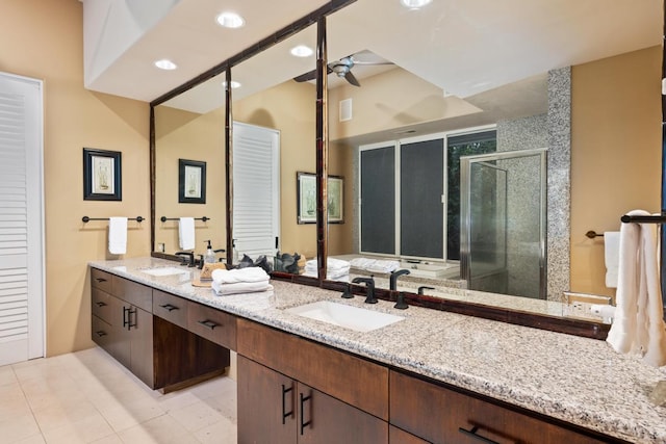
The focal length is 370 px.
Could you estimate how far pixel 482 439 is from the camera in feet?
2.96

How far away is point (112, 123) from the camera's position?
3.49m

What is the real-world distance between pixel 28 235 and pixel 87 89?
136 cm

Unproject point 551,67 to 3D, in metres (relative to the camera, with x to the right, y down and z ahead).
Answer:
(0.79, -0.56, 1.35)

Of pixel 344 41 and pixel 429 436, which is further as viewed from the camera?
pixel 344 41

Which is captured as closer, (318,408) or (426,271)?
(318,408)

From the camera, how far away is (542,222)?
1.36 m

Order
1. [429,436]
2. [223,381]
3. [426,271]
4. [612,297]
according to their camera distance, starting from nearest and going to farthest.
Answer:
1. [429,436]
2. [612,297]
3. [426,271]
4. [223,381]

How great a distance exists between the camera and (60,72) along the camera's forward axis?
3.19m

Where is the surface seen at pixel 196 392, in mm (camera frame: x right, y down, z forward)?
(-967, 1206, 2621)

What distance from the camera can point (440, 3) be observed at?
166 cm

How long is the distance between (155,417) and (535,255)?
7.61 feet

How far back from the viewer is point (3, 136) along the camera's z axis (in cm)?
293

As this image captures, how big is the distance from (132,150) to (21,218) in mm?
1070

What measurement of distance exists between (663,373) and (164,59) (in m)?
3.16

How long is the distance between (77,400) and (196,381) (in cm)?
74

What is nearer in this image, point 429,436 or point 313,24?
point 429,436

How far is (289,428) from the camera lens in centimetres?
144

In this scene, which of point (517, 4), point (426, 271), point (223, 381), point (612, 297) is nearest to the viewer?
point (612, 297)

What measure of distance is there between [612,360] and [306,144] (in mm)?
1791

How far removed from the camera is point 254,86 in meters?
2.72

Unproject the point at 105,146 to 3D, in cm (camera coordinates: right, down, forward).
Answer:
(-211, -70, 344)

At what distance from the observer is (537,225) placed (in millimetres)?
1379
